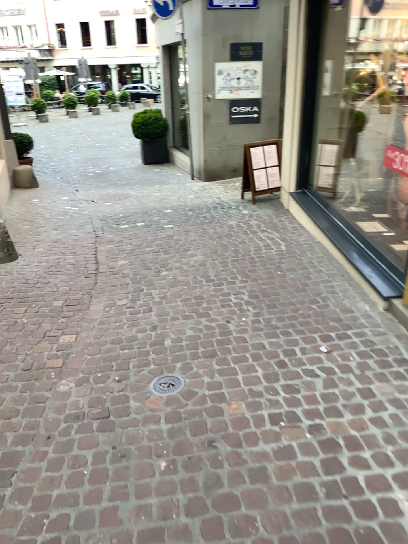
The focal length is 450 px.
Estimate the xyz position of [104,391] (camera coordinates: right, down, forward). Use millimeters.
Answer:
(-550, 694, 2506)

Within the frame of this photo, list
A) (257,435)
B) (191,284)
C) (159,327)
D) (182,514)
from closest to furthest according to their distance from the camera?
(182,514) < (257,435) < (159,327) < (191,284)

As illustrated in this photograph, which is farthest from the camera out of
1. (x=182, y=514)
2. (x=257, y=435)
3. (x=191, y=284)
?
(x=191, y=284)

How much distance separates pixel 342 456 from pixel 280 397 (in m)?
0.47

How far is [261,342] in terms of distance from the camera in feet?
9.51

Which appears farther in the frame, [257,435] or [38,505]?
[257,435]

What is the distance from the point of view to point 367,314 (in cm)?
315

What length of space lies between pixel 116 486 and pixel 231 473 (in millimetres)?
479

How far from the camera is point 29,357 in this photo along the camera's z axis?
2865 mm

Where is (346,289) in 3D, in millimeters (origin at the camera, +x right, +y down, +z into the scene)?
(1130, 181, 3559)

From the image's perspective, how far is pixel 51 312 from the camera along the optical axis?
11.4 ft

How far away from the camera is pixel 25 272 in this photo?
4324 millimetres

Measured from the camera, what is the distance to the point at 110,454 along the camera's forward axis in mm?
2043

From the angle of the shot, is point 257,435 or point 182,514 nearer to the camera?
point 182,514

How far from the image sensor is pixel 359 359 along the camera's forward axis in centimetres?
264

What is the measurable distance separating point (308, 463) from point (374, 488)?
27 centimetres

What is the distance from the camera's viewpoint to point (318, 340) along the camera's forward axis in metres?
2.87

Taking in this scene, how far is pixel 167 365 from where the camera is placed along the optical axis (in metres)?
2.72

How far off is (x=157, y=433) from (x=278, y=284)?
6.21 ft

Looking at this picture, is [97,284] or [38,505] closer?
[38,505]

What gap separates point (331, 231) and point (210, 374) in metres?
2.34

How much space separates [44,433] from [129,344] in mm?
886

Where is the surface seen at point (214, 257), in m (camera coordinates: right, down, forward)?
(0.11, -0.09, 4.48)
